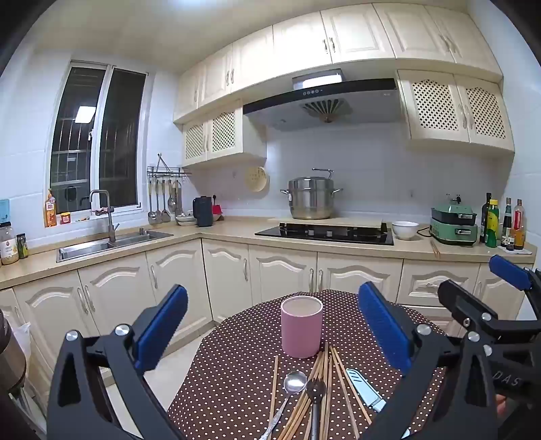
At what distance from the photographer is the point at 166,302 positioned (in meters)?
0.088

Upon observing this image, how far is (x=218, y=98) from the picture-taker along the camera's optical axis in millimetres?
1324

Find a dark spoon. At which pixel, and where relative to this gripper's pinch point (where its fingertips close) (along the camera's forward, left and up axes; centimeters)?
(316, 392), offset (13.0, -7.5, -24.4)

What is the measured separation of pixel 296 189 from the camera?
1.198 metres

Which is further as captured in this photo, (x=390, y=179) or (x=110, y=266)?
(x=390, y=179)

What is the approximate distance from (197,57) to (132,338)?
215.8cm

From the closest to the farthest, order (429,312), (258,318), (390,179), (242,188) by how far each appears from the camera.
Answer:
(258,318) < (429,312) < (390,179) < (242,188)

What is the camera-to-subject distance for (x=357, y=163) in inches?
52.23

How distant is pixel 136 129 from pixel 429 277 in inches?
90.00

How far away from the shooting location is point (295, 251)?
3.372ft

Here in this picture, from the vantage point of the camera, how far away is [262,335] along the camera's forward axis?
0.444 m

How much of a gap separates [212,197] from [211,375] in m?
1.902

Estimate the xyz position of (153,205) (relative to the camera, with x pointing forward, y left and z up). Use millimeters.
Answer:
(1594, 1024, 176)

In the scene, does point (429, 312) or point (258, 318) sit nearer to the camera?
point (258, 318)

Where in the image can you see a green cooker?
[454,223]

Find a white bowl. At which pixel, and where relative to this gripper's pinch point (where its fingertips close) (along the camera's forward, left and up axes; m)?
(404, 229), offset (0.759, -0.667, 0.018)

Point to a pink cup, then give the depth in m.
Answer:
(301,326), 0.347 m

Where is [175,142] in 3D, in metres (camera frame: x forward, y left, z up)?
(1.715, 0.913, 0.793)

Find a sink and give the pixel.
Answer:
[112,242]

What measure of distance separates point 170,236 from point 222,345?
3.352ft

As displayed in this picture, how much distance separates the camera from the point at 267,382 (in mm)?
295

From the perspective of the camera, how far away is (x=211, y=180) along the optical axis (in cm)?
203.8

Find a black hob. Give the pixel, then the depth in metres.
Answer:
(324, 233), 1.076 metres
